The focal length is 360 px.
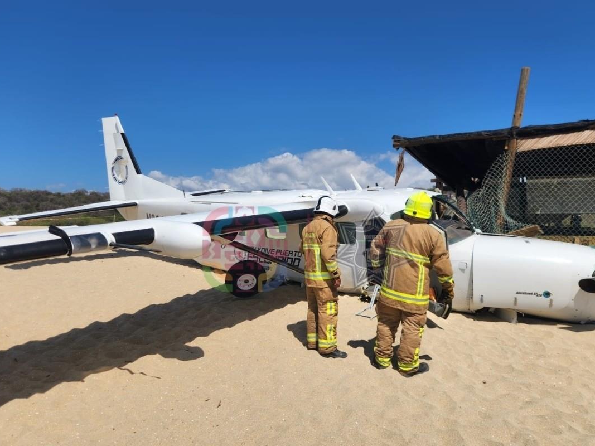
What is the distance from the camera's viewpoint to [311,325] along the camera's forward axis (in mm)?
4479

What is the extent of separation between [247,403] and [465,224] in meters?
4.15

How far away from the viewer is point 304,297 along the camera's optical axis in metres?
6.32

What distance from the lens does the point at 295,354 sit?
14.4 feet

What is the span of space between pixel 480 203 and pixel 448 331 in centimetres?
497

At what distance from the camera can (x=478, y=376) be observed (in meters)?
3.86

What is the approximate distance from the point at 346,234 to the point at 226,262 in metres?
2.78

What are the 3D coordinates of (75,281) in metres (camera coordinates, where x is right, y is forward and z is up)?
(-5.10, 8.35, -1.35)

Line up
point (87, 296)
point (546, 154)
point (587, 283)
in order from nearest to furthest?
point (587, 283)
point (87, 296)
point (546, 154)

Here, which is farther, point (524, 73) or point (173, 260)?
point (173, 260)

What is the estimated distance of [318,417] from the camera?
10.5ft

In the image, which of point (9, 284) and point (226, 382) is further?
point (9, 284)

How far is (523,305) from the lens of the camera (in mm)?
4862

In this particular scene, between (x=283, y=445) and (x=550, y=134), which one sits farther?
(x=550, y=134)

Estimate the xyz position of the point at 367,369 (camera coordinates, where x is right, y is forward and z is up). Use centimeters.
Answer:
(78, 402, -162)

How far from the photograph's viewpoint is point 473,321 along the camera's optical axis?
5.18 meters

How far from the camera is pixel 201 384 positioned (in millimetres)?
3823

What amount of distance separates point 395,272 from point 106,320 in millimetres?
4753

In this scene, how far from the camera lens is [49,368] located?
4344mm

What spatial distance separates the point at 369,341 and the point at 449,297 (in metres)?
1.26

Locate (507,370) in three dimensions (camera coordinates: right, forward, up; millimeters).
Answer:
(2321, 3991, -1630)

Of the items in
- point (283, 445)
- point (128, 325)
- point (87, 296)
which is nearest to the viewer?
point (283, 445)

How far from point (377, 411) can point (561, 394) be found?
188 cm
